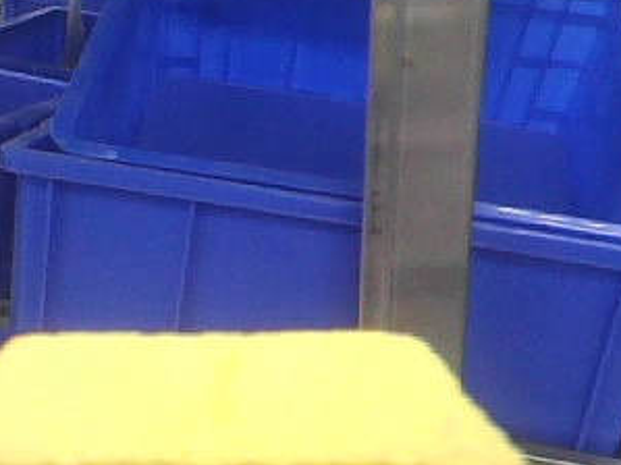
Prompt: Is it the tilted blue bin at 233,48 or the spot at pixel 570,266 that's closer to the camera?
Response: The spot at pixel 570,266

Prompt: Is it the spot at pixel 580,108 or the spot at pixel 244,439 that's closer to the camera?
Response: The spot at pixel 244,439

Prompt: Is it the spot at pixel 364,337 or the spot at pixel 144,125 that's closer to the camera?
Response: The spot at pixel 364,337

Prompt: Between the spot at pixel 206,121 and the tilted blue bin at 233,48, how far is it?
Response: Around 7.6 cm

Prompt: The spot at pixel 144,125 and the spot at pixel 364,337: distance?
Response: Around 79.7 cm

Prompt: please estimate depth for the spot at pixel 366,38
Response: Around 93.1 cm

